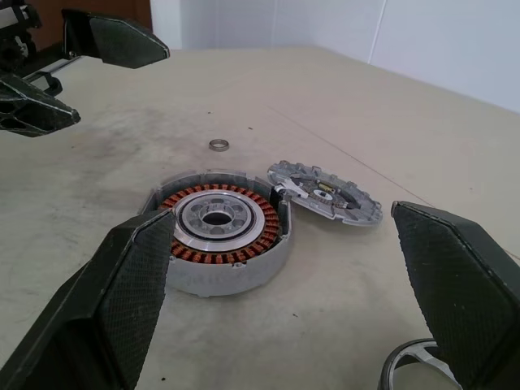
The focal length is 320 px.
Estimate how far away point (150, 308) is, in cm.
8.1
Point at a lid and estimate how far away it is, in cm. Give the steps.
Pixel: (317, 190)
Edges: (269, 168), (381, 218)
Apparent span = sqrt((381 - 269)**2 + (218 - 168)**2) = 123 px
True span ~ 8.9 cm
Depth = focal length * true span / apparent span = 320 * 8.9 / 123 = 23.2 cm
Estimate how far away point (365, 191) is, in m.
0.262
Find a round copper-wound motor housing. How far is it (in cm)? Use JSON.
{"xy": [233, 229], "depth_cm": 18.4}
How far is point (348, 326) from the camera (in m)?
0.157
